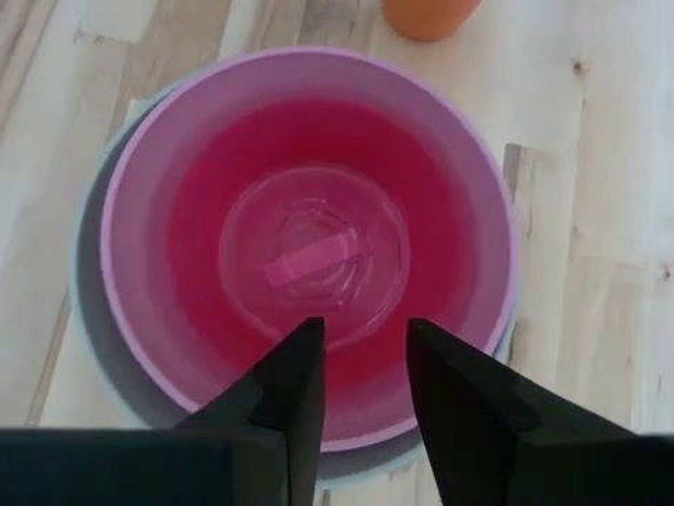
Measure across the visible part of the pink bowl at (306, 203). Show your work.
Actual size: about 14.9 cm
Edge pixels: (110, 184), (511, 304)
Apparent size = sqrt((511 - 110)^2 + (304 - 184)^2) = 419 px
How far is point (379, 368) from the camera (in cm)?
18.3
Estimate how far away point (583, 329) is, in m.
0.252
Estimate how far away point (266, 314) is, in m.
0.218
